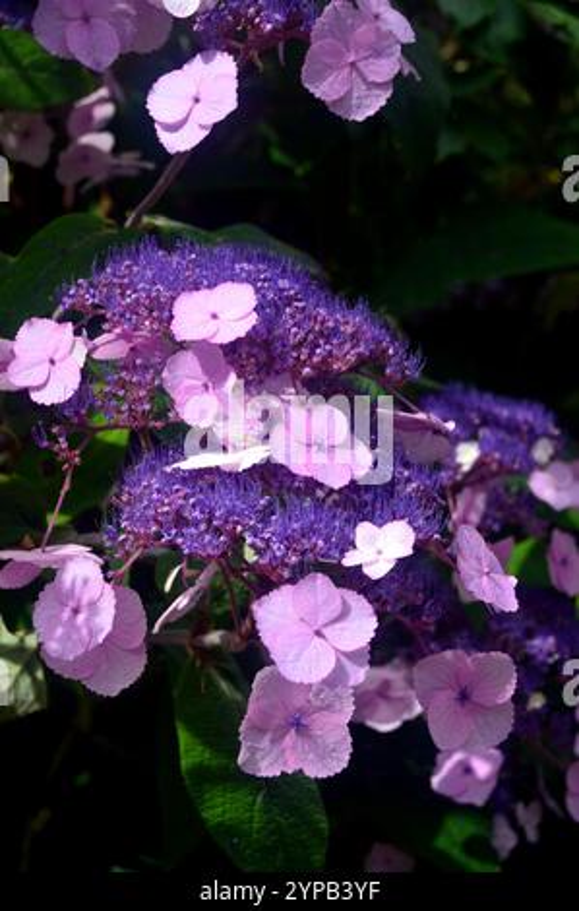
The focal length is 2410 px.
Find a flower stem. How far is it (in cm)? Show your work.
Position in the image: (157, 188)
Endpoints: (128, 227), (188, 152)
Size in the image = sqrt((188 - 128)^2 + (227 - 152)^2) = 96 px
True size ≈ 2.7 cm
Depth = focal length * true size / size in the image = 2410 * 2.7 / 96 = 67.8 cm
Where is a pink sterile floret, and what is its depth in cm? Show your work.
Position in the image: (316, 630)
Endpoints: (258, 599), (368, 656)
Size in the image = sqrt((368 - 258)^2 + (656 - 599)^2) = 124 px
True size ≈ 2.9 cm
Depth = focal length * true size / size in the image = 2410 * 2.9 / 124 = 56.4 cm
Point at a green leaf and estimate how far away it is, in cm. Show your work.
Position in the image: (239, 795)
Endpoints: (177, 679), (301, 871)
Size in the image = sqrt((301 - 177)^2 + (871 - 679)^2) = 229 px
True size ≈ 6.1 cm
Depth = focal length * true size / size in the image = 2410 * 6.1 / 229 = 64.2 cm
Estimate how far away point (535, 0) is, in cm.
85.5
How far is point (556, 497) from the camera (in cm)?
74.5
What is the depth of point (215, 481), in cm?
59.3
